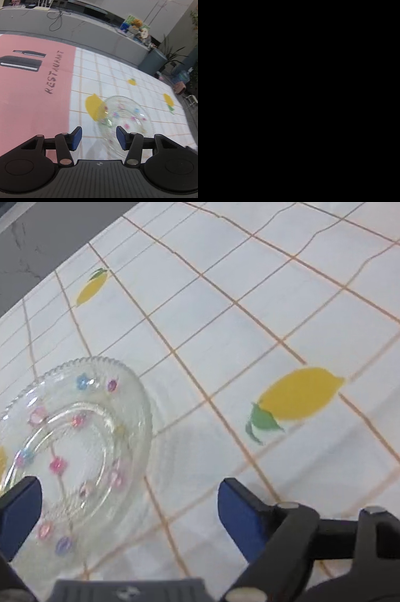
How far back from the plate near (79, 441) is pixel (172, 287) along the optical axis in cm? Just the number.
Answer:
4.0
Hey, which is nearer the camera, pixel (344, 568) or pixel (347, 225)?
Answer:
pixel (344, 568)
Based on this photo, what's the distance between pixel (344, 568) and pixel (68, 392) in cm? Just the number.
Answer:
20.0
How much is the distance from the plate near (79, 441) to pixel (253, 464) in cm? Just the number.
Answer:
11.0
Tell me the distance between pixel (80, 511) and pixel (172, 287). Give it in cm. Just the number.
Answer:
16.0
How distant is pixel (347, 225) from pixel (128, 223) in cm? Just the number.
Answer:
23.3
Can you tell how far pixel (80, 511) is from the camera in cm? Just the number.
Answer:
19.8
